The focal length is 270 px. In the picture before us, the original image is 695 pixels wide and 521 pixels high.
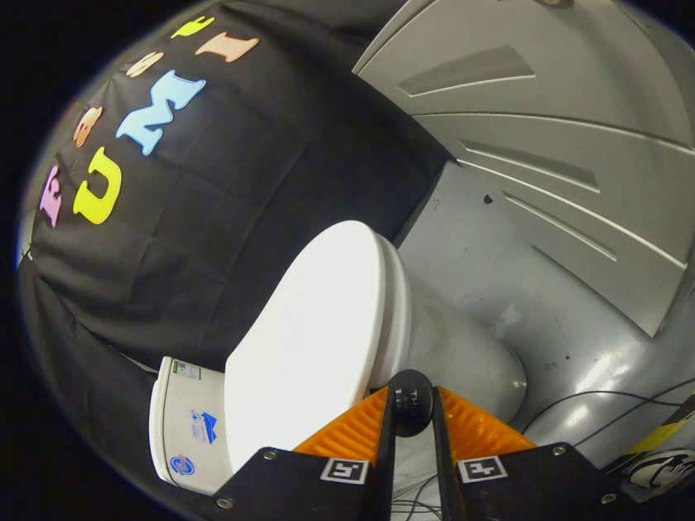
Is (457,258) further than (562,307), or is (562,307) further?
(457,258)

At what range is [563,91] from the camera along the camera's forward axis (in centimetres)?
7.7

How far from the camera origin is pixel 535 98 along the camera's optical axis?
10.4 cm

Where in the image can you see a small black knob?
(410, 401)

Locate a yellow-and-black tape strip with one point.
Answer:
(667,431)

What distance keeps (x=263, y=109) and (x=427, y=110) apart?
2.839 feet

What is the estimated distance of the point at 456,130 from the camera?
260mm

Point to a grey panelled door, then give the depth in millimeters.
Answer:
(542, 125), 124 millimeters

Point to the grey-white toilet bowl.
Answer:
(460, 349)

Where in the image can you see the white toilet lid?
(311, 331)

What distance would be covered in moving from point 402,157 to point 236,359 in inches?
43.22

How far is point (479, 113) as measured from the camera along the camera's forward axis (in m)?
0.183

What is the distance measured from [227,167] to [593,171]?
106.8 centimetres

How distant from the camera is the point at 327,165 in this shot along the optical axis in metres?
1.014

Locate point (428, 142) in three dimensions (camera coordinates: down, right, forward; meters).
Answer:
(-0.649, 0.346, 1.104)

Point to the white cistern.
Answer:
(186, 423)

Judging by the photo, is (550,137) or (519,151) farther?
(519,151)

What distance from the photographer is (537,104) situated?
10.9 centimetres

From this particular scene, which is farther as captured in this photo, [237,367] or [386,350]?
[237,367]

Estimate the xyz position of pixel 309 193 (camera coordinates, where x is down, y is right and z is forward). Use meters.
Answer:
(-0.304, -0.163, 1.038)

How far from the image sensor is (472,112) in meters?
0.190

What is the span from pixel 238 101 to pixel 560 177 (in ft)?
3.607

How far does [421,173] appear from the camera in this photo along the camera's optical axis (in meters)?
1.192
